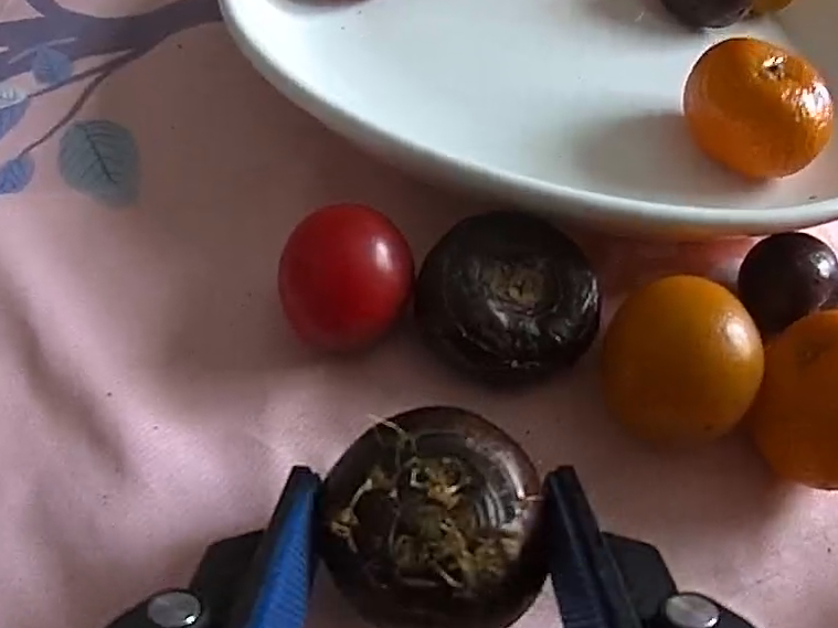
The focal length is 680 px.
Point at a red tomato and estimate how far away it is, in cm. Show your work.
Pixel: (347, 274)
Opposite edges: (346, 204), (346, 350)
Size in pixels = 350 - 204 = 146 px
True size ~ 3.2 cm
Distance from the camera = focal length * true size / size in pixels = 680 * 3.2 / 146 = 14.9 cm
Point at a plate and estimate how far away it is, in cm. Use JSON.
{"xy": [506, 75], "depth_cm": 20.9}
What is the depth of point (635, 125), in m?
0.200
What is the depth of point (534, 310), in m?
0.145
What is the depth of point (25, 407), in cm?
14.3
